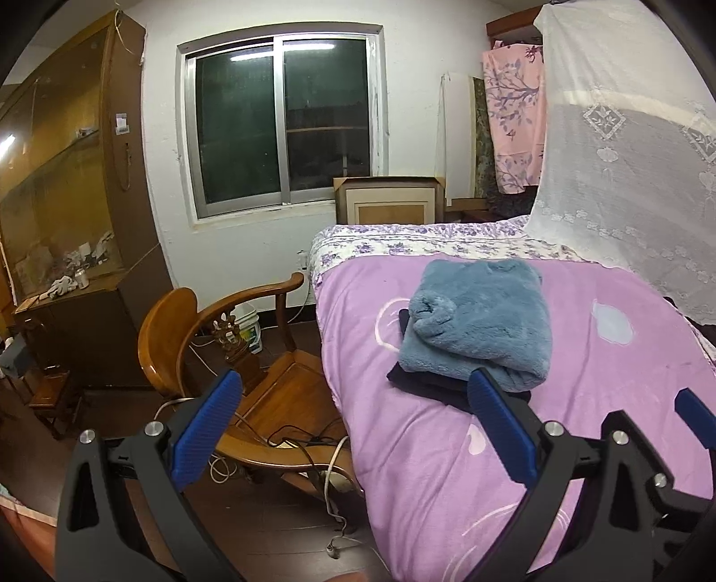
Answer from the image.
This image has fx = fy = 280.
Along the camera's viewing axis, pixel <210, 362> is 57.5 inches out.
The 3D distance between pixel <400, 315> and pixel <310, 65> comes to 65.1 inches.
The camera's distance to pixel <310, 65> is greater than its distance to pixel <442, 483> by 39.2 inches.
